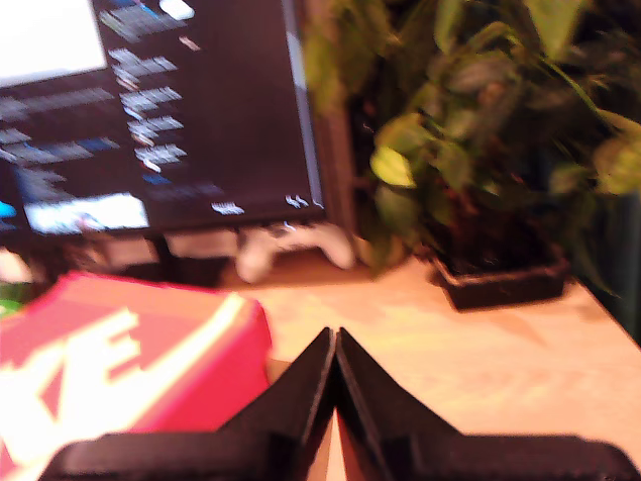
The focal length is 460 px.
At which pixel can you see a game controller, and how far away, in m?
(292,247), 0.641 m

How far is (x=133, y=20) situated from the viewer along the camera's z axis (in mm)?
458

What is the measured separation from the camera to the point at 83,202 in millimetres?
540

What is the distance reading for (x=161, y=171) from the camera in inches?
20.02

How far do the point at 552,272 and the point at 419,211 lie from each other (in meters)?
0.146

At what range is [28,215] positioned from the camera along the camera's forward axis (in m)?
0.560

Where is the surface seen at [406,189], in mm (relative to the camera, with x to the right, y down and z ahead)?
(86, -51, 461)

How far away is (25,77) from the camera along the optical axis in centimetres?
49.9

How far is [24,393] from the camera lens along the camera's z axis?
0.310 metres

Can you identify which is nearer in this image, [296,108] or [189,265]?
[296,108]

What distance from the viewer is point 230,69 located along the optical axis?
456 mm

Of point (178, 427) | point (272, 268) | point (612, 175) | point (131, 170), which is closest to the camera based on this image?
point (178, 427)

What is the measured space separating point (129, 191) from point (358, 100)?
0.286 metres

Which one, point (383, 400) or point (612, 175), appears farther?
point (612, 175)

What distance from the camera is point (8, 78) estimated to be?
0.503 metres

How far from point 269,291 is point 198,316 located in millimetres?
240

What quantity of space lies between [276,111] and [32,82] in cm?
27.0

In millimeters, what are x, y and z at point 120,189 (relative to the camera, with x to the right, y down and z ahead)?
(-226, -58, 525)
